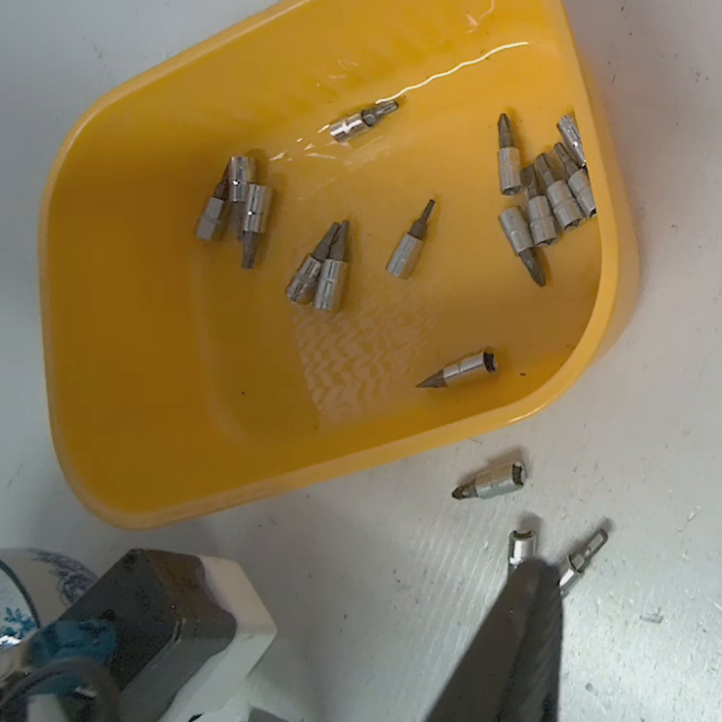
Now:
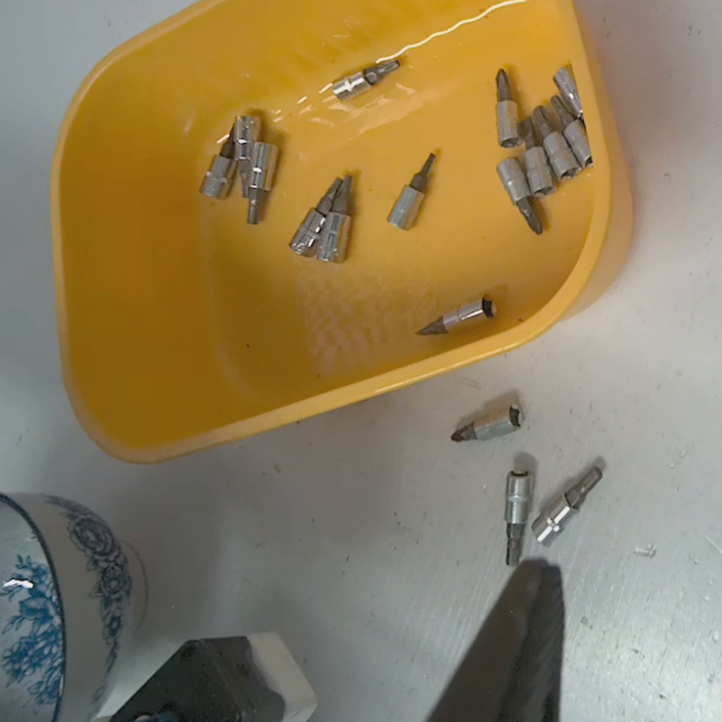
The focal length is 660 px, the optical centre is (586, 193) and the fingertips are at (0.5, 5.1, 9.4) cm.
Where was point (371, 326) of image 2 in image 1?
[369, 377]
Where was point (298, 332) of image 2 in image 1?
[294, 382]
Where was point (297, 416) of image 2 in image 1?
[299, 481]
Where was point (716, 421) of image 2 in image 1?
out of view
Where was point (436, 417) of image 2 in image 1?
[437, 473]
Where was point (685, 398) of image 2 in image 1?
[693, 458]
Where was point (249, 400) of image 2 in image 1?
[245, 452]
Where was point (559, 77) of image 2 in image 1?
[563, 124]
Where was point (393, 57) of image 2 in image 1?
[392, 98]
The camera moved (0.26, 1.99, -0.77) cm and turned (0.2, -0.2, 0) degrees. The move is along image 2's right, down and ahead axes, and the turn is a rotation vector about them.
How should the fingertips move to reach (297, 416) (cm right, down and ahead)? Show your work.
In image 1: (299, 481)
Lens distortion: small
Without the rotation = (299, 481) rotated by (-0.2, 0.2, 0) degrees = (301, 483)
Disparity in y = 483 - 416 = 67 px
Pixels from centre = 483 - 193 = 290 px
Depth = (focal length * move down - pixels from centre * move ahead) / disparity = (660 * 1.99 - 290 * (-0.77)) / 67 = (1313.4 - (-223.3)) / 67 = 1536.7 / 67 = 22.9 cm
Right of the camera: about -10.1 cm
Down from the camera: about 7.2 cm
From the fingertips = (right, down, depth) - fingertips = (-10.1, 7.2, 22.9) - (0.5, 5.1, 9.4) = (-10.6, 2.1, 13.5) cm
Between the fingers? no
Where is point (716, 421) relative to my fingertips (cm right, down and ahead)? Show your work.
In image 1: out of view, so can't triangulate
Estimated depth: about 24.8 cm
Right of the camera: about 4.9 cm
Down from the camera: about 8.0 cm
From the fingertips = (right, down, depth) - fingertips = (4.9, 8.0, 24.8) - (0.5, 5.1, 9.4) = (4.4, 2.9, 15.4) cm
Between the fingers? no
